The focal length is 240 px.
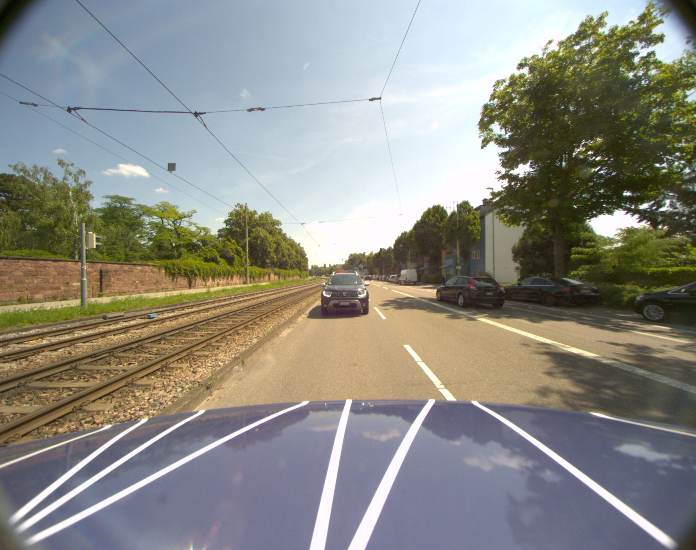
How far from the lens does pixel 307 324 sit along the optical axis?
8.38 m

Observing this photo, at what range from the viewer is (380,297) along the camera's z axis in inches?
652

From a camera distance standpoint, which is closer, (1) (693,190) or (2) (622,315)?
(2) (622,315)

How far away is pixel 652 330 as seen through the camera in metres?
7.20

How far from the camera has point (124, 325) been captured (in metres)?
8.50

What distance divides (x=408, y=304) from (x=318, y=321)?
580 cm

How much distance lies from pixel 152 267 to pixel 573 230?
1262 inches

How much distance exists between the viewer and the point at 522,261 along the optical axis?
22.3 metres

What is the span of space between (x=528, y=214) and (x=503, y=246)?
1836 cm

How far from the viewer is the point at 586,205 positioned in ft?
47.1

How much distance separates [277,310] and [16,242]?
36.7 metres

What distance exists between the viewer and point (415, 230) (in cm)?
4386

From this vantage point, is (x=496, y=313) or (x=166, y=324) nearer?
(x=166, y=324)

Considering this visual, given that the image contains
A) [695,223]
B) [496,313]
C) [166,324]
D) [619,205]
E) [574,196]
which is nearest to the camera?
[166,324]

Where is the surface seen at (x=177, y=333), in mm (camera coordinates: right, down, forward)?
(-4703, 1535, 6706)

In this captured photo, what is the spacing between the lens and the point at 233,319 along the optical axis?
9.72m

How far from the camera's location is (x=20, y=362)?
15.4ft

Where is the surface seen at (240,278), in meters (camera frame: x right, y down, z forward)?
(-15.00, 0.03, 33.61)

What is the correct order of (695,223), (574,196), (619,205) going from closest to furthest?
(619,205), (574,196), (695,223)

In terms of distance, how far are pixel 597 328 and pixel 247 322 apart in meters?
11.2

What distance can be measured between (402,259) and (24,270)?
2350 inches

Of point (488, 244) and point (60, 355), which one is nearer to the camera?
point (60, 355)

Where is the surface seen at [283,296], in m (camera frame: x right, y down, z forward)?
(-5.28, 1.49, 19.63)
